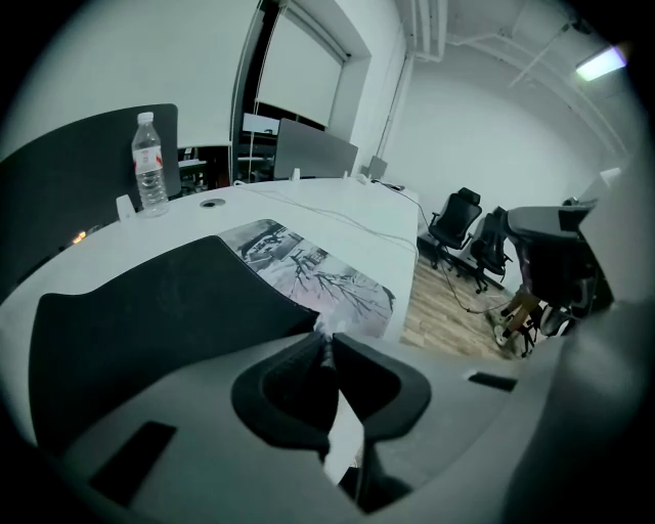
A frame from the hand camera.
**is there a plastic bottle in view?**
Yes, a clear one.

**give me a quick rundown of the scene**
It's a fisheye view of an office-like room with white walls and a long white table, with a gripper in the foreground. Dark panels and a bottle stand along the table, and a printed mat lies on it. Black office chairs are over on the right, and part of a person's legs can be seen there too.

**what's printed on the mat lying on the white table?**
It has a picture of dark, bare tree branches on a pale background.

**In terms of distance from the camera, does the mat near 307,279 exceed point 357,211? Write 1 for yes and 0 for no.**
0

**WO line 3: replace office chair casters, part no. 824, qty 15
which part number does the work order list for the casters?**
824

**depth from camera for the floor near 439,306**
53.7 in.

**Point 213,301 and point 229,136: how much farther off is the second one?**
12.9 in.

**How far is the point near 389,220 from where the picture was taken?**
19.9 in.

